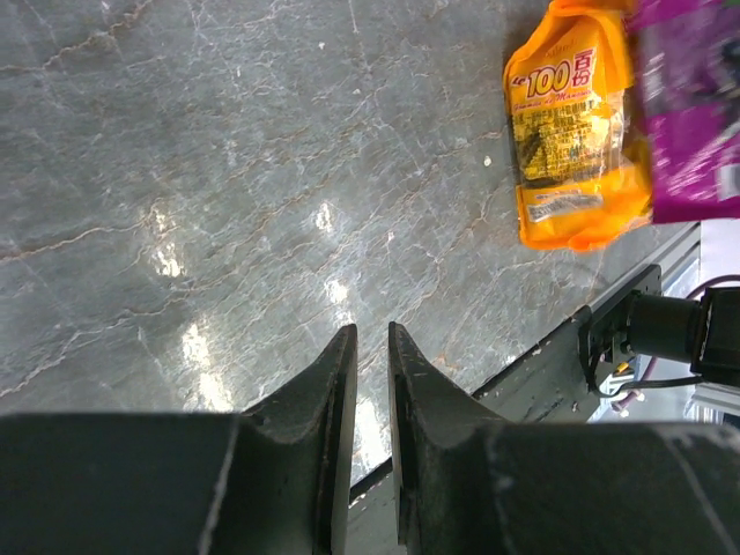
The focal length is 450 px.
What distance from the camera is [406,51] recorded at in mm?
236

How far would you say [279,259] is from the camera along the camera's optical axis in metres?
0.198

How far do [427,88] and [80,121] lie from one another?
0.560 ft

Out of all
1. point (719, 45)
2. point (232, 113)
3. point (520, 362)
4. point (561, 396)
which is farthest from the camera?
point (561, 396)

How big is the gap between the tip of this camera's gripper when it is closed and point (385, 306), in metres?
0.095

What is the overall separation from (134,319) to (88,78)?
3.19 inches

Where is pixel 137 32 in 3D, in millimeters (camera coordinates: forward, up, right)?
(152, 84, -81)

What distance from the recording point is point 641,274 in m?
0.500

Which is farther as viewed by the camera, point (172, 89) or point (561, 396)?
point (561, 396)

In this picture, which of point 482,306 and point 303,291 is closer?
point 303,291

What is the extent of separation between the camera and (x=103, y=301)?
0.504 feet

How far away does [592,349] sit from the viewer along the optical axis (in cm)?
41.8

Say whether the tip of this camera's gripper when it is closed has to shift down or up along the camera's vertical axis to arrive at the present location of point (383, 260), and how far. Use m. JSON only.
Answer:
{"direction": "up", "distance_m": 0.029}

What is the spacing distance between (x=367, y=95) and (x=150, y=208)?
0.384ft

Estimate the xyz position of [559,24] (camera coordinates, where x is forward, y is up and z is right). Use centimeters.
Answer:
(26.5, 15.1, 10.8)

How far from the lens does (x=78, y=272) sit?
0.485 ft

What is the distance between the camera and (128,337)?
160mm

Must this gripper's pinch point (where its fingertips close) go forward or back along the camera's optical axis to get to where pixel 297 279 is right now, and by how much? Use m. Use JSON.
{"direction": "forward", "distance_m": 0.056}

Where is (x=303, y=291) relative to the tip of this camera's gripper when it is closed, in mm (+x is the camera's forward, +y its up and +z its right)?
(59, 13, -32)

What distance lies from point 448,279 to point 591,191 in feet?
0.362

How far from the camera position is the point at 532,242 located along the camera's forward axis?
1.070ft

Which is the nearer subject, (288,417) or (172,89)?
(288,417)

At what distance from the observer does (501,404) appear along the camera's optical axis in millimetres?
333

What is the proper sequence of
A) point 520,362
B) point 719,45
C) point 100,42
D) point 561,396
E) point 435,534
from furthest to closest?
point 561,396, point 520,362, point 719,45, point 100,42, point 435,534

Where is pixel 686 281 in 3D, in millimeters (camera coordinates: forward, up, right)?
(643, -3, 444)

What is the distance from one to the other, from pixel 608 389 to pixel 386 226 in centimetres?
34.6

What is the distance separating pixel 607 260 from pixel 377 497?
12.96 inches
